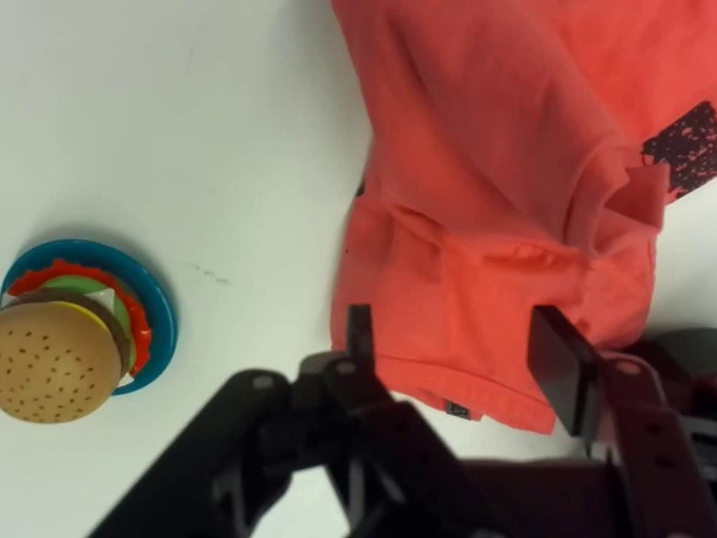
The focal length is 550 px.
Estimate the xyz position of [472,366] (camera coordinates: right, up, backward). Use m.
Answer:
(0.058, -0.050, -0.279)

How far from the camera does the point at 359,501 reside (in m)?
0.105

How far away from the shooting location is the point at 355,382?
11.9cm

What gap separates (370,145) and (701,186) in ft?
0.534

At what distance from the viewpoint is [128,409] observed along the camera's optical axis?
1.108 feet

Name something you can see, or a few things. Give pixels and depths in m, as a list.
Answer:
- shirt (462,172): 0.227 m
- toy burger (48,362): 0.256 m

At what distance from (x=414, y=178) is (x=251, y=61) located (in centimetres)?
10.3

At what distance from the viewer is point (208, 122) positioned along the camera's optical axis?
10.83 inches

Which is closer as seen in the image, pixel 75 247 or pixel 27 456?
pixel 75 247

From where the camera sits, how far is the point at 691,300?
294 mm

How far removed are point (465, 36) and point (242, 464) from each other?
16.8 cm

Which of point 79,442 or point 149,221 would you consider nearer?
point 149,221

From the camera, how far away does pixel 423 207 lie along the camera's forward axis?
238mm

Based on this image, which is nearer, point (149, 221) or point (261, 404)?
point (261, 404)

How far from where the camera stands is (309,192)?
28.4cm

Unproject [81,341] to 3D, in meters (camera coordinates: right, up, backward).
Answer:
(-0.133, -0.035, -0.259)

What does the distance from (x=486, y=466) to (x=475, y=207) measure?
14.7cm

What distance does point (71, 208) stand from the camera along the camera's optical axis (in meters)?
0.295
